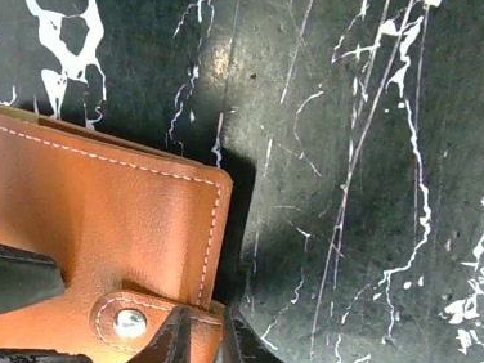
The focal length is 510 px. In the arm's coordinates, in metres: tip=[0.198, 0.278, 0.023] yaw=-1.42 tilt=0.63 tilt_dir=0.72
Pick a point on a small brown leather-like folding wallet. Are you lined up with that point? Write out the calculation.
Small brown leather-like folding wallet: at (126, 214)
Where the gripper would land, going straight down: (207, 323)
Gap right in the image: about -0.022 m
Gap up in the image: about 0.032 m
Image right, in the arm's axes = (cos(yaw), sin(yaw)) = (cos(-1.42), sin(-1.42)) = (0.150, -0.989)
Image up, in the arm's axes = (-sin(yaw), cos(yaw)) = (0.989, 0.150)
Move = gap right * image right + gap up * image up = -0.022 * (0.150, -0.989) + 0.032 * (0.989, 0.150) = (0.028, 0.027) m
Target = tip + move = (0.198, 0.278) + (0.028, 0.027) = (0.226, 0.305) m
Distance to move = sqrt(0.028^2 + 0.027^2) = 0.039 m
Lined up (within 0.02 m)? 0.039 >= 0.02, so no
